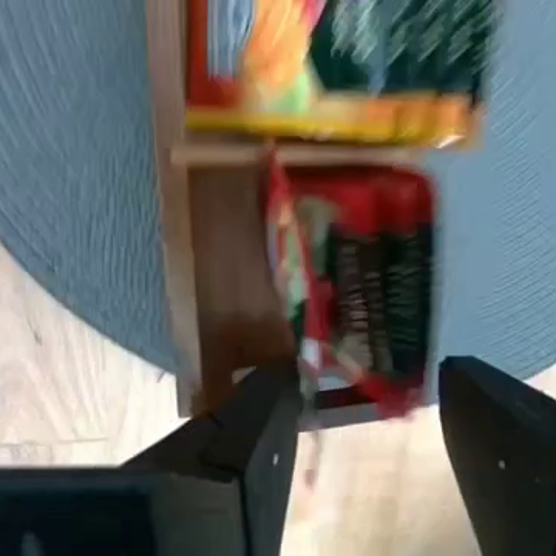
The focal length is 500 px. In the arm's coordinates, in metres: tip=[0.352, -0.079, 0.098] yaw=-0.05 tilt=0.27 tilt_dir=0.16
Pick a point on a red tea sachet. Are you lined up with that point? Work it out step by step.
Red tea sachet: at (355, 286)
Going straight down, the gripper lands at: (331, 320)
Gap right in the picture ≈ 0.007 m
Gap up in the picture ≈ 0.009 m
Picture right, in the arm's axes = (cos(yaw), sin(yaw)) = (cos(-0.05), sin(-0.05)) = (0.999, -0.050)
Picture up, in the arm's axes = (-sin(yaw), cos(yaw)) = (0.050, 0.999)
Move = gap right × picture right + gap up × picture up = 0.007 × (0.999, -0.050) + 0.009 × (0.050, 0.999) = (0.007, 0.009) m
New position = tip + move = (0.352, -0.079) + (0.007, 0.009) = (0.359, -0.070) m
Distance to move = √(0.007² + 0.009²) = 0.011 m
Lined up (within 0.02 m)? 0.011 < 0.02, so yes
